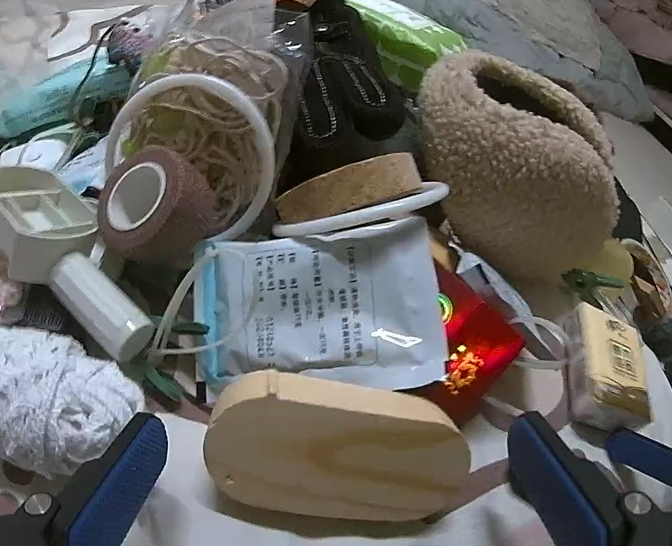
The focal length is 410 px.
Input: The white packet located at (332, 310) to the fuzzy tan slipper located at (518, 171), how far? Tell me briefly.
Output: It's about 12.3 centimeters.
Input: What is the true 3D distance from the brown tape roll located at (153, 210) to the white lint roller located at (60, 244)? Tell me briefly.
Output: About 4.0 centimeters.
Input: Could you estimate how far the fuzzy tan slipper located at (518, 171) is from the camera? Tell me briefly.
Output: The fuzzy tan slipper located at (518, 171) sits about 19.1 centimeters away.
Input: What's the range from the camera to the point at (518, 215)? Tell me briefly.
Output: Maybe 20.5 centimeters.
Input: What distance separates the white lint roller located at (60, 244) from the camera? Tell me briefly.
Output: That's 12.8 centimeters.
